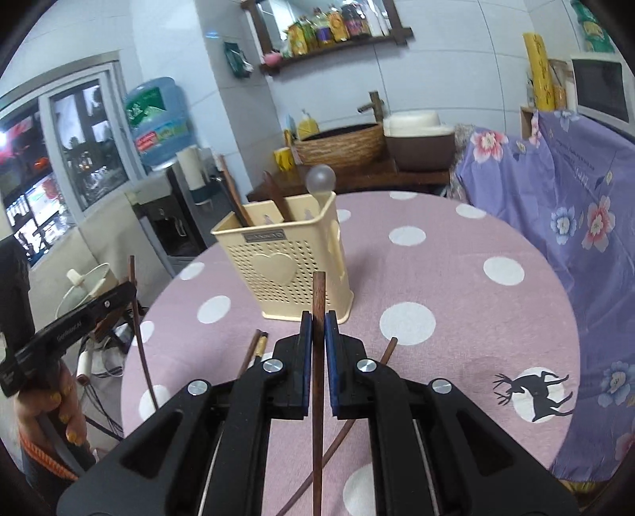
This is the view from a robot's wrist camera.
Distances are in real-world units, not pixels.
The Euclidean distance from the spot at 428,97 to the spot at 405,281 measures 1.016 m.
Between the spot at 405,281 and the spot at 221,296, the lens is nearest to the spot at 405,281.
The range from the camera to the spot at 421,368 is 0.227 m.
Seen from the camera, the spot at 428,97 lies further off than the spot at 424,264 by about 0.514 m.
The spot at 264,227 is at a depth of 0.243 m.
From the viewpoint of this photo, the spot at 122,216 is 0.861 m away.
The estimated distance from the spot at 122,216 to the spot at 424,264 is 1.210 m.
